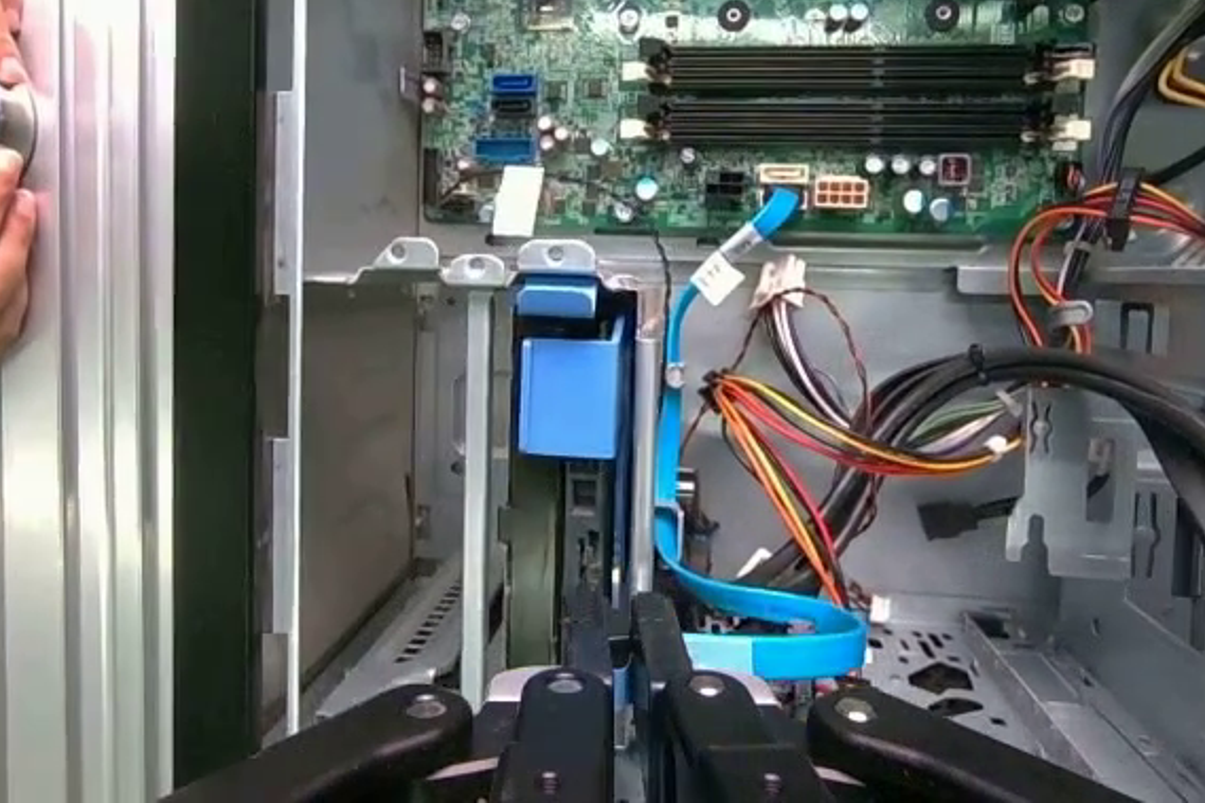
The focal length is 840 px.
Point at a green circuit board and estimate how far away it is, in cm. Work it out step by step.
Position in the image: (545, 3)
Edge pixels: (424, 12), (1091, 12)
Apparent size = 1091 - 424 = 667 px
Real size ≈ 24.8 cm
Distance = focal length × real size / apparent size = 840 × 24.8 / 667 = 31.2 cm
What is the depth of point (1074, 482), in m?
0.266
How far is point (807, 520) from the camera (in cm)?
26.7
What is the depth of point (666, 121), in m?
0.315
